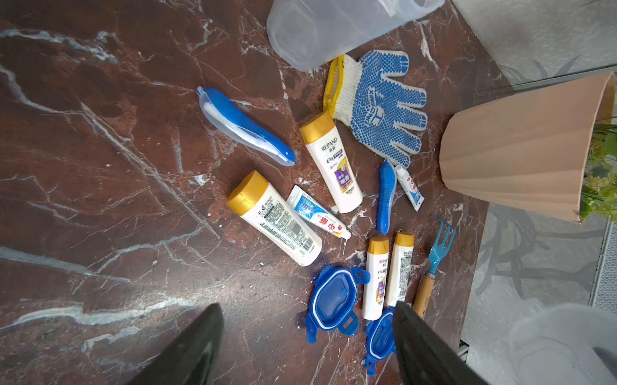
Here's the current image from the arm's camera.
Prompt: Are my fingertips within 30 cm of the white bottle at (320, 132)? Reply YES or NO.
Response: YES

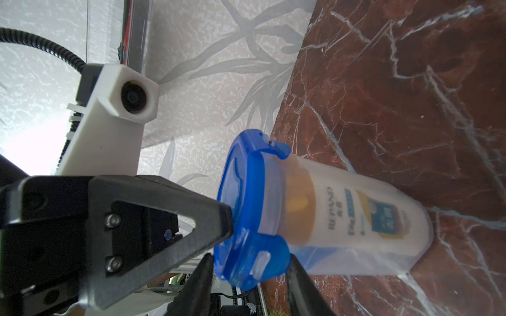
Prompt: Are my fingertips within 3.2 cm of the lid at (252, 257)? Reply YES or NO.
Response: YES

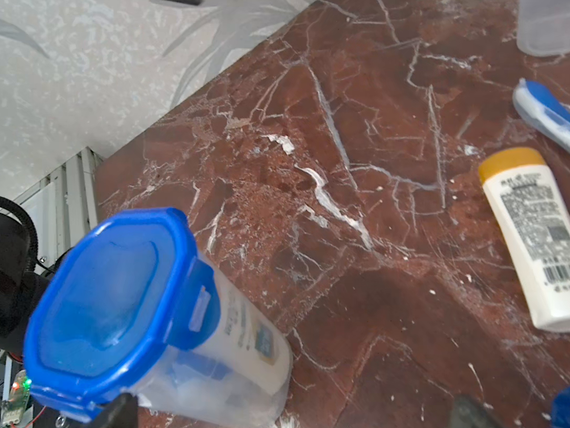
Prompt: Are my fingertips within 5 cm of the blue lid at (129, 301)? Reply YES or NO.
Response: NO

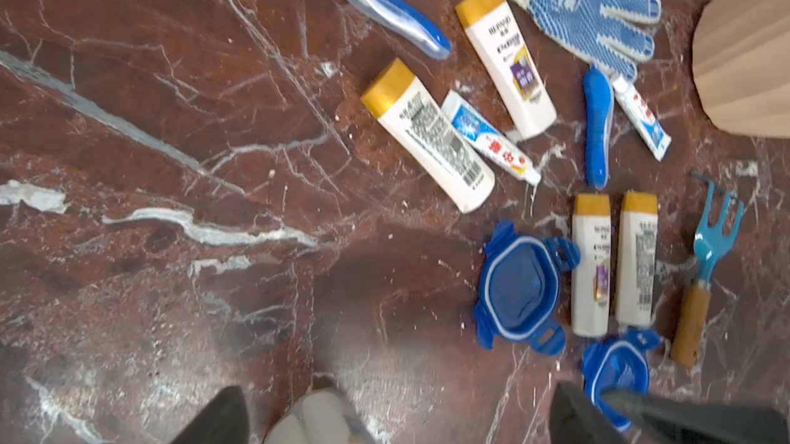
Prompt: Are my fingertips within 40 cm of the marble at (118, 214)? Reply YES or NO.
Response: YES

